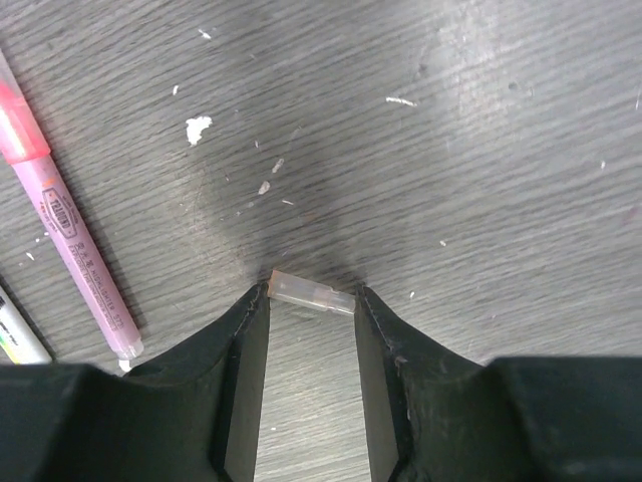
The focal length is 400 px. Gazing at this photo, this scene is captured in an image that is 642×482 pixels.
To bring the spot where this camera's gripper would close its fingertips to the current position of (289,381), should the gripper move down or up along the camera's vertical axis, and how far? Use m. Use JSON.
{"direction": "down", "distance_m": 0.041}

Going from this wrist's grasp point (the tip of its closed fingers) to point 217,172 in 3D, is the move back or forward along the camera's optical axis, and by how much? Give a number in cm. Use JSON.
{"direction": "back", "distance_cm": 1.8}

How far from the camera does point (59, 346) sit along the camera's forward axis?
0.164 meters

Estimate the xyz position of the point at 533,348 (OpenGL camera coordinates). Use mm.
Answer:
(90, -43, -161)

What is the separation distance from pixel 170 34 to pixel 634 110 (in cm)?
14.3

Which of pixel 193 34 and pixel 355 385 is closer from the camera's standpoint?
pixel 193 34

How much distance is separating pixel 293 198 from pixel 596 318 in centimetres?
12.9

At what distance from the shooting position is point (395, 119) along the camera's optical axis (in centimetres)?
12.4

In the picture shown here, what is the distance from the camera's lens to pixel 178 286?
151 mm

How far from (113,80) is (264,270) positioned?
7.9 cm

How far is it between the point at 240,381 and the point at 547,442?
0.068 metres

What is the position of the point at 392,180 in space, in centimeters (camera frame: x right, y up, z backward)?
(2.6, 2.2, -13.2)

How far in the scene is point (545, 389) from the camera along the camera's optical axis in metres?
0.033

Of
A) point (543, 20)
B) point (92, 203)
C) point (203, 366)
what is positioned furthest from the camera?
point (92, 203)

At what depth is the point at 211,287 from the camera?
0.495 feet

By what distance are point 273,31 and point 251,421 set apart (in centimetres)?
10.9

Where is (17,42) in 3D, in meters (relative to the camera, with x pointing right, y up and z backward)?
(-0.088, 0.060, -0.116)

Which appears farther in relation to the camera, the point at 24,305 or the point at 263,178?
the point at 24,305

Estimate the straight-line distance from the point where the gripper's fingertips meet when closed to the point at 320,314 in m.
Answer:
0.012

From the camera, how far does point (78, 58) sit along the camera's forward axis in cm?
11.7

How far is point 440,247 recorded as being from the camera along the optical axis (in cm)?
14.2

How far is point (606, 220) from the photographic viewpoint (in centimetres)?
13.7

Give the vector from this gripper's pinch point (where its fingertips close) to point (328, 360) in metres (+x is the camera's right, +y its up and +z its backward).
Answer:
(0.008, -0.031, -0.016)

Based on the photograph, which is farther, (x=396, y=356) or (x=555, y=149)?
(x=555, y=149)

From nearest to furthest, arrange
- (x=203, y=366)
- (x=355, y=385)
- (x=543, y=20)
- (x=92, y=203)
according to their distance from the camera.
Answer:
(x=203, y=366)
(x=543, y=20)
(x=92, y=203)
(x=355, y=385)

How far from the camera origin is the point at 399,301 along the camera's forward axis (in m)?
0.152

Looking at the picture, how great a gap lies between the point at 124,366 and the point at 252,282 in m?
0.072
